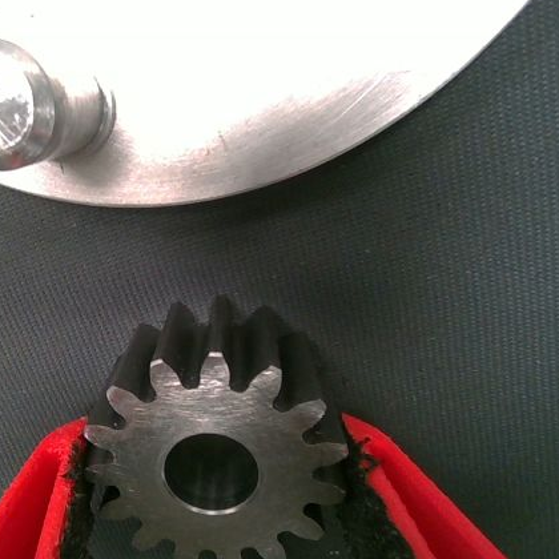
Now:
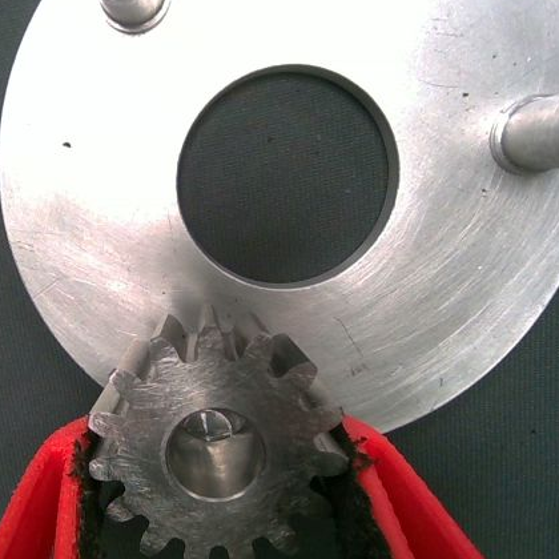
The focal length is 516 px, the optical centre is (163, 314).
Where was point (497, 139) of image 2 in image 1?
out of view
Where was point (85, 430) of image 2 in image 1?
on the gripper
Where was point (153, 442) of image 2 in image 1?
moved
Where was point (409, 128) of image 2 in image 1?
out of view
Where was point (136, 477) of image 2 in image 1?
moved
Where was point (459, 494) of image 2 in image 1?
[492, 260]
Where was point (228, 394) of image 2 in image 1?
moved
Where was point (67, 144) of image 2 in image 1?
out of view
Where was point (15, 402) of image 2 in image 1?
out of view
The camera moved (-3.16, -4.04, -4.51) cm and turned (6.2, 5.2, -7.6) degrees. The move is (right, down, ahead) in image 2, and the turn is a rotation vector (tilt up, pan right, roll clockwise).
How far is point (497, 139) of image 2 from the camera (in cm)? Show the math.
Match in image 1: out of view, so can't triangulate
Depth ~ 10.8 cm
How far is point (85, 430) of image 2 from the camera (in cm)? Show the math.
Match in image 1: it moves with the camera, so can't triangulate
Depth ~ 8.4 cm
